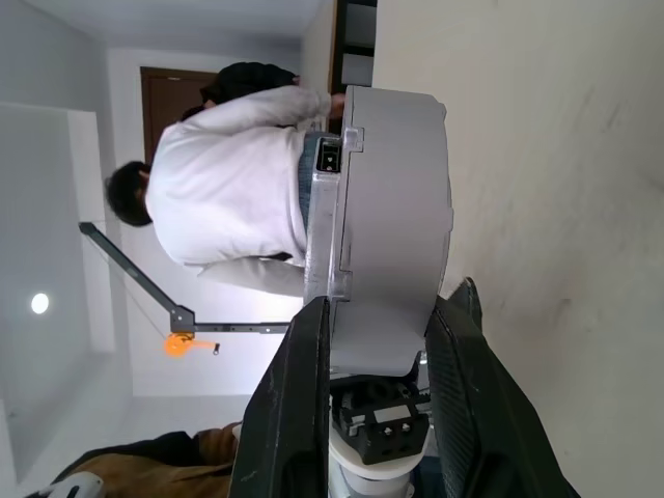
Relative to the camera, the motor housing at 394,217 sits at a depth of 0.087 metres.
As the crow flies, the motor housing at 394,217 to the spot at pixel 215,202 is 0.871 metres.
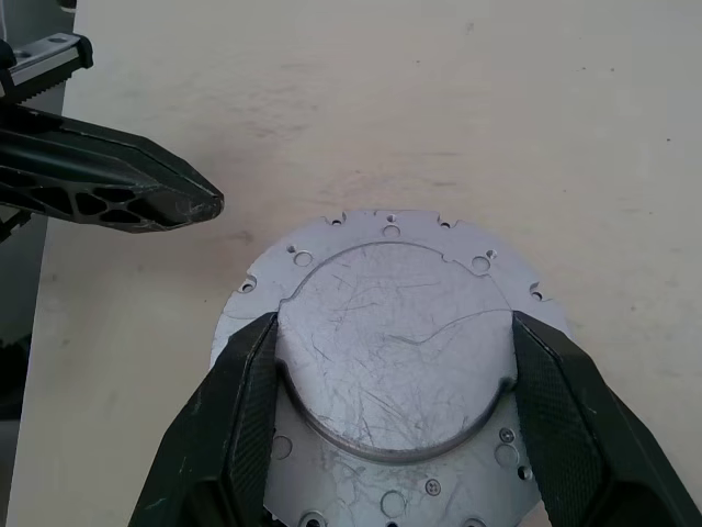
Relative to the camera, the lid at 395,361 sits at a depth of 0.094 metres.
As the crow flies, the lid at 395,361 to the spot at pixel 385,438 is 0.016 metres.
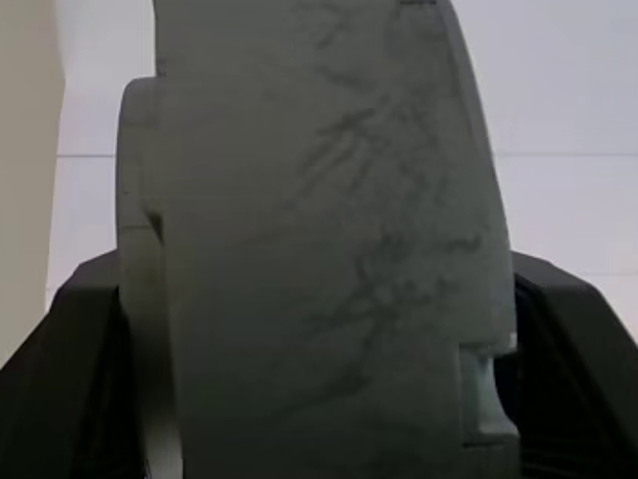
Relative to the camera, the housing at 319,269 sits at a depth of 0.066 metres.
As the crow flies, the housing at 319,269 to the spot at pixel 289,401 is 0.012 metres.
